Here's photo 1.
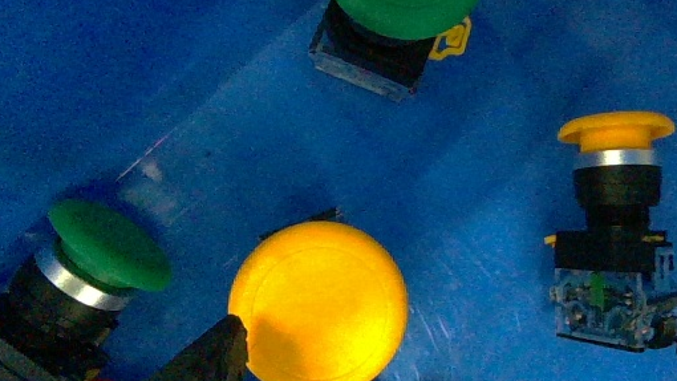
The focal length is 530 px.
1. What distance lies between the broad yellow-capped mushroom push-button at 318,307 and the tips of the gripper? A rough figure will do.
0.03 meters
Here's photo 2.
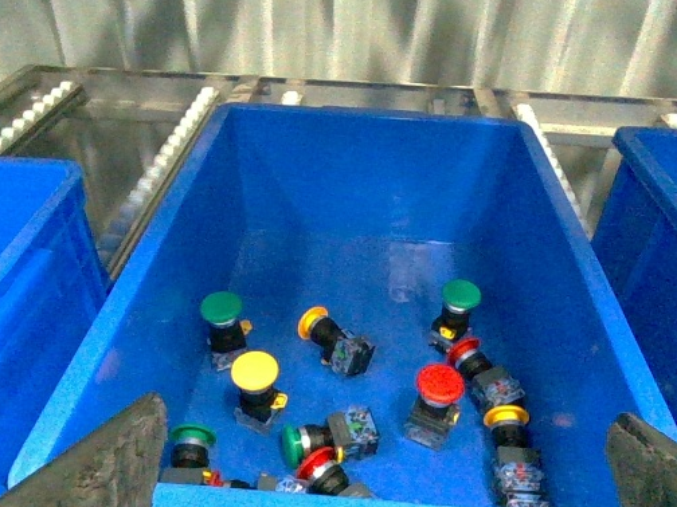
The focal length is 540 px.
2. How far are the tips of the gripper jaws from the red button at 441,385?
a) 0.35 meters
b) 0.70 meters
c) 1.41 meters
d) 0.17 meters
a
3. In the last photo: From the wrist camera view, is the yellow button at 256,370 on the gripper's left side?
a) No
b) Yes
b
